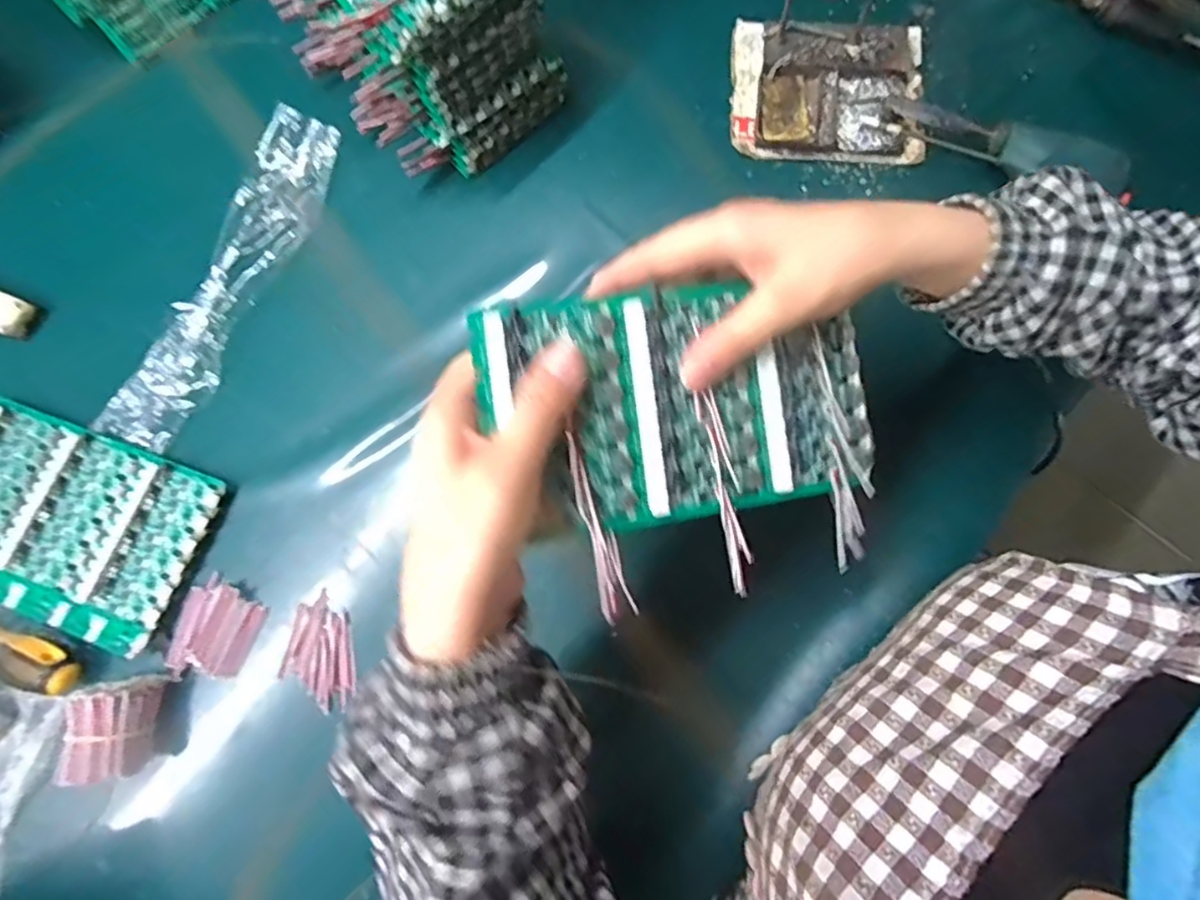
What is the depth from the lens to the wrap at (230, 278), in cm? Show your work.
Edge pixels: (320, 120), (131, 443)
True size parallel to the image plane: about 28.0 cm
Size in the image = sqrt((320 - 131)^2 + (443 - 120)^2) = 374 px
Focal length: about 650 px
Distance from the camera = focal length * true size / size in the image = 650 * 28.0 / 374 = 48.7 cm
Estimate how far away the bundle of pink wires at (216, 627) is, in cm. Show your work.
Edge pixels: (222, 578), (175, 674)
True size parallel to the image plane: about 7.2 cm
Size in the image = sqrt((222 - 175)^2 + (674 - 578)^2) = 107 px
Distance from the camera = focal length * true size / size in the image = 650 * 7.2 / 107 = 43.7 cm
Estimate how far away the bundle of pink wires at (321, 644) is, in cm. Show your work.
Edge pixels: (323, 590), (327, 712)
True size parallel to the image plane: about 8.2 cm
Size in the image = sqrt((327 - 323)^2 + (712 - 590)^2) = 122 px
Distance from the camera = focal length * true size / size in the image = 650 * 8.2 / 122 = 43.7 cm
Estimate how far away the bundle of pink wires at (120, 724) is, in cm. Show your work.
Edge pixels: (53, 782), (171, 678)
True size parallel to the image plane: about 9.7 cm
Size in the image = sqrt((171 - 53)^2 + (782 - 678)^2) = 157 px
Distance from the camera = focal length * true size / size in the image = 650 * 9.7 / 157 = 40.2 cm
